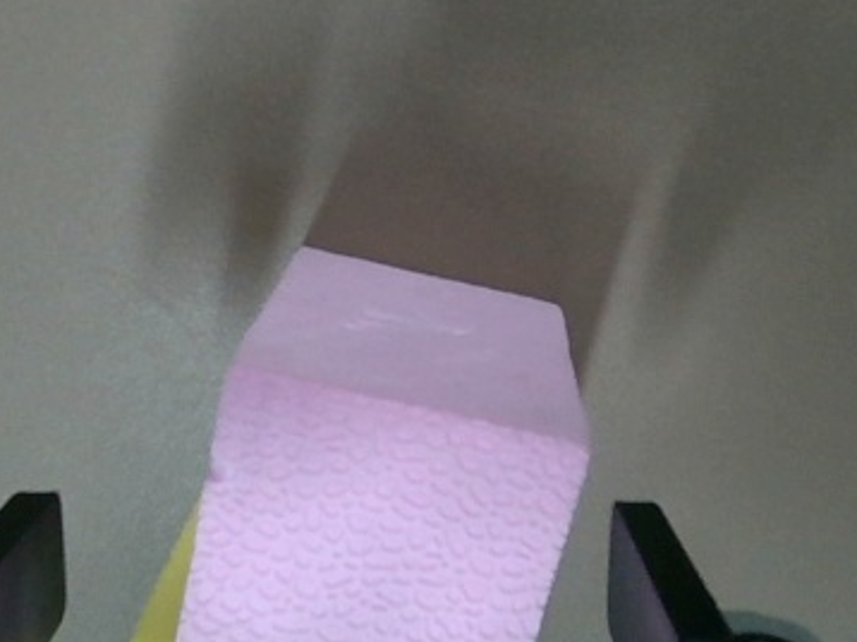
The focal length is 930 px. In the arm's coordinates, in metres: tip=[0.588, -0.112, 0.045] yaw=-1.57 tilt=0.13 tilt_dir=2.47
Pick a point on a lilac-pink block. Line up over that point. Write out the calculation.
Lilac-pink block: at (400, 449)
Where the gripper would land: (337, 548)
Offset right in the picture ≈ 0.012 m
Offset up in the picture ≈ 0.024 m
Picture right, in the arm's axes = (cos(yaw), sin(yaw)) = (cos(-1.57), sin(-1.57)) = (0.001, -1.000)
Picture up, in the arm's axes = (-sin(yaw), cos(yaw)) = (1.000, 0.001)
Move = offset right * picture right + offset up * picture up = 0.012 * (0.001, -1.000) + 0.024 * (1.000, 0.001) = (0.024, -0.012) m
New position = tip + move = (0.588, -0.112) + (0.024, -0.012) = (0.612, -0.124) m
Distance to move = sqrt(0.024^2 + (-0.012)^2) = 0.027 m
Lined up already (within 0.02 m)? 0.027 >= 0.02, so no
